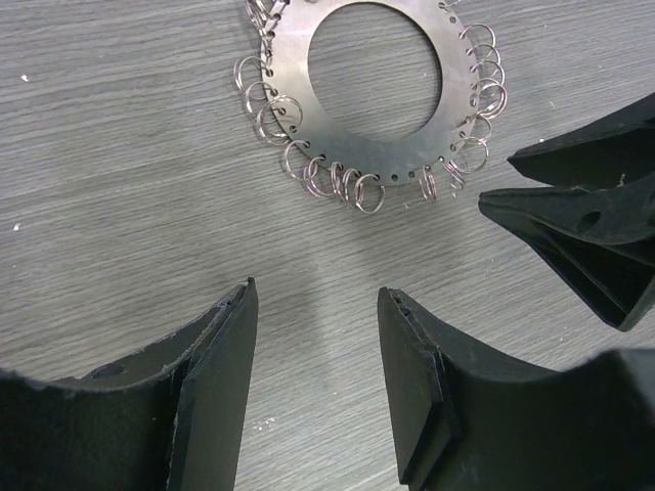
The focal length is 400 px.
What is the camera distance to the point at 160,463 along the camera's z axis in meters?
0.065

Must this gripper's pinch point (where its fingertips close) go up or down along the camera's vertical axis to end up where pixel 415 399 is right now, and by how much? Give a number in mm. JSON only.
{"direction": "down", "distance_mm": 18}

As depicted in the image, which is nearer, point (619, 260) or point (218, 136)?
point (619, 260)

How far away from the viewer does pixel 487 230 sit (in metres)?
0.258

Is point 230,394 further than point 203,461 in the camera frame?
Yes

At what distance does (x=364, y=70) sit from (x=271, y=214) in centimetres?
10.5

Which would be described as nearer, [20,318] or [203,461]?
[203,461]

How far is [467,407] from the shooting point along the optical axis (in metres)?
0.063

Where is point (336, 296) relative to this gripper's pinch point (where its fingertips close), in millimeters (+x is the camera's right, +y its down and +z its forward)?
(8, 9, 79)

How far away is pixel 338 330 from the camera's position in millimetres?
228

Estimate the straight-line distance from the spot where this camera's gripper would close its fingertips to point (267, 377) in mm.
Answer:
90

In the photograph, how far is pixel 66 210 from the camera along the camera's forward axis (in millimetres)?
195

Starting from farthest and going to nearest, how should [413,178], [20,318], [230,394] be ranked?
[413,178]
[20,318]
[230,394]

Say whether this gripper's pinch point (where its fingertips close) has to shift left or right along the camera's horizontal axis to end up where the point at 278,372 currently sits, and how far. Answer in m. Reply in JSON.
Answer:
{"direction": "left", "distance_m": 0.024}

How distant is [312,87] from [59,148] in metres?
0.136

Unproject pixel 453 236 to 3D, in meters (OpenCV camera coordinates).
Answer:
(0.078, -0.007, 0.251)

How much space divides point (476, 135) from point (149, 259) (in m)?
0.210

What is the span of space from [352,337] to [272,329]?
0.151ft

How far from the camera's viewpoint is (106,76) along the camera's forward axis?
20.3 cm

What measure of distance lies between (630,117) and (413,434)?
0.422 feet

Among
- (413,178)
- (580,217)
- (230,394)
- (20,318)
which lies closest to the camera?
(230,394)

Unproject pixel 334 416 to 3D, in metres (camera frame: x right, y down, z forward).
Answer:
(0.003, 0.095, 0.225)

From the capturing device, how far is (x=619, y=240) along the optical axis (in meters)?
0.103

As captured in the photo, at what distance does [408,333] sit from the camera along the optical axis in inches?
3.97

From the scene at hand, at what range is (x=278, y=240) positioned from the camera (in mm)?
222

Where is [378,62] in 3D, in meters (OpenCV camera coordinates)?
(0.030, -0.113, 0.244)

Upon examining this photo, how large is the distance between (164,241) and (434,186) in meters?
0.160
